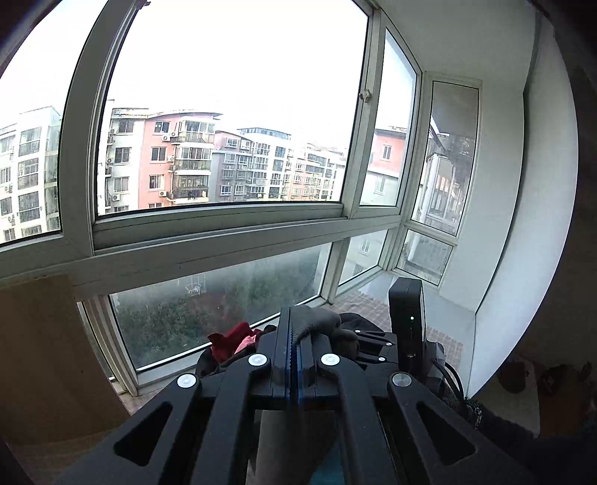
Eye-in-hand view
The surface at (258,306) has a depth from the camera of 80.6 centimetres.
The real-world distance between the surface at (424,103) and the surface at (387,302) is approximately 137.1 centimetres.
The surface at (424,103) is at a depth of 116.7 centimetres.
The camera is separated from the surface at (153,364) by 53.1 centimetres.
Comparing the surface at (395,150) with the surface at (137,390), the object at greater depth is the surface at (395,150).
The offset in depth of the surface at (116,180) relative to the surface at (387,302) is -77.9 centimetres.
